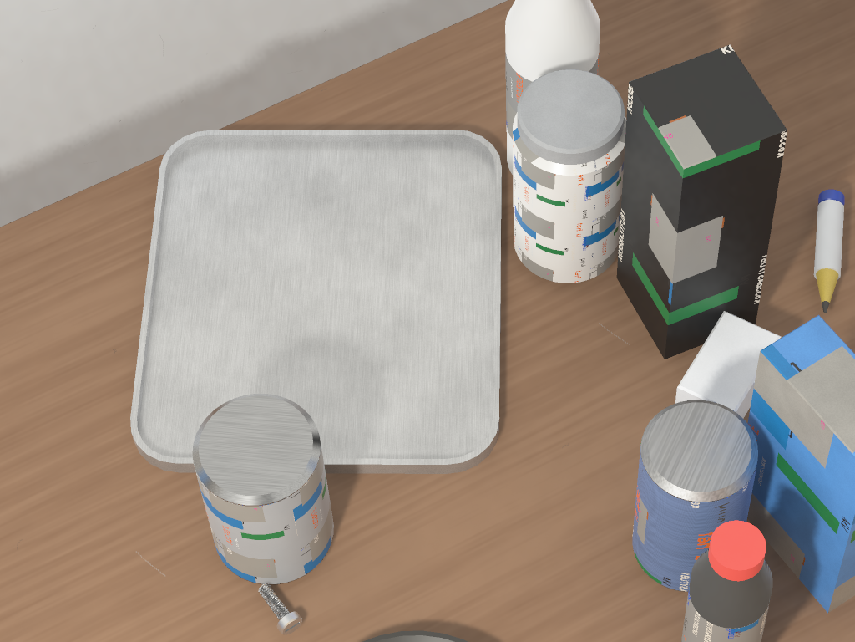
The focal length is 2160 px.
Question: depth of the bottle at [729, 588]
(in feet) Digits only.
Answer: 3.8

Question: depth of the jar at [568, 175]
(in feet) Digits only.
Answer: 4.3

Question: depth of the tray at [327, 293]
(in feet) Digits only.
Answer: 4.7

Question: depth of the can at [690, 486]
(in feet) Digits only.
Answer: 3.9

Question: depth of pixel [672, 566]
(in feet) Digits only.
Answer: 4.2

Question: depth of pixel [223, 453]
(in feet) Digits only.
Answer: 4.1

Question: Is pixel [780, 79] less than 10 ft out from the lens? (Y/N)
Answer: Y.

